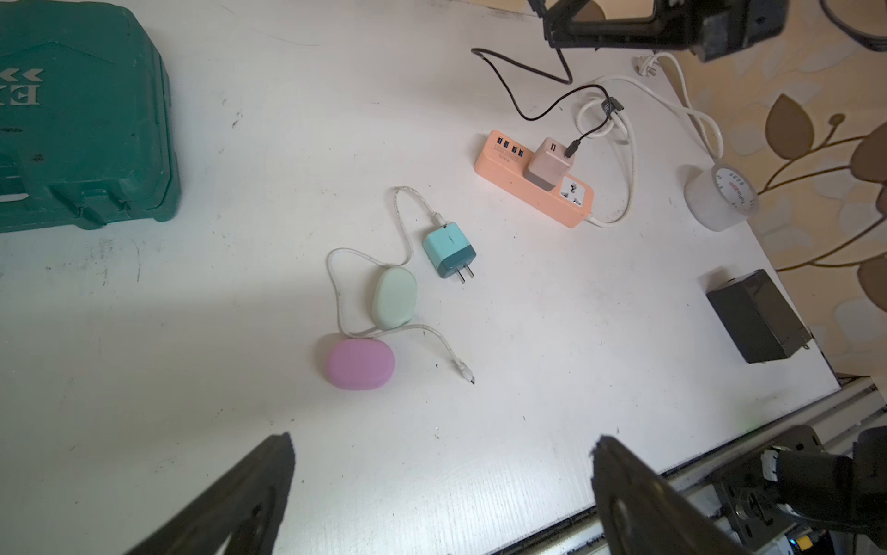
**What is the up/down distance the TCP must travel in the tool frame to align with the orange power strip at (503,158)? Give it in inches.**
About 1.4 inches up.

**Check whether the end effector's approach axis comes within 0.85 inches of the teal charger at (448,247).**
No

**How far to go forward till I'm level with the teal charger at (448,247)? Give it in inches.**
9.4 inches from the fingertips.

**How far does the hand need to go straight ahead to be even with the orange power strip at (503,158)? Give it in inches.**
13.5 inches more.

**The orange power strip at (503,158) is to the right of the end effector, true?**
Yes

